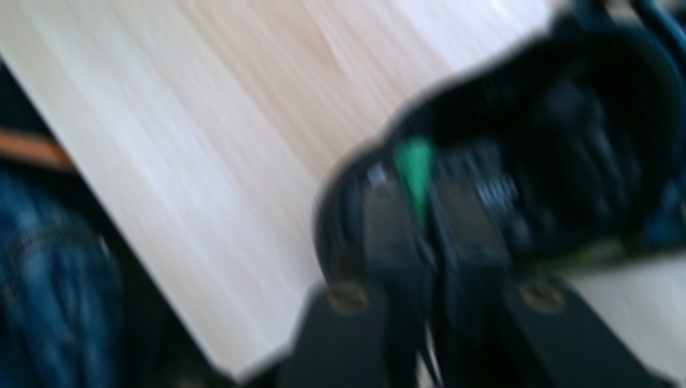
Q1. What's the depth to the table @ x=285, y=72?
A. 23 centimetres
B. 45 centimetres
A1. A

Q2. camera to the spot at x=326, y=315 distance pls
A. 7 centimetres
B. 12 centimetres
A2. A

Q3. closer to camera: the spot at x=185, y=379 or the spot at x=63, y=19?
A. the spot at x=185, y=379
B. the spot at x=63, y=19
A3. A

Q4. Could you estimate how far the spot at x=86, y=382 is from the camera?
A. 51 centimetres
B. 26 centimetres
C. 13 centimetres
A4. B

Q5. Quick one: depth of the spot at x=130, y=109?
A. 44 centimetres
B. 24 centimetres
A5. B

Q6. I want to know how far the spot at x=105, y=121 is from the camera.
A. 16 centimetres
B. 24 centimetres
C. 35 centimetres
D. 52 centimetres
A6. B

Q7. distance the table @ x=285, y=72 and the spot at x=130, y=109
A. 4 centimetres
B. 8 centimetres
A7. B

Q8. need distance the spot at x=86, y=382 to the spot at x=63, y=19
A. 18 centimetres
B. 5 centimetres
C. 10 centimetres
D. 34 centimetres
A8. A

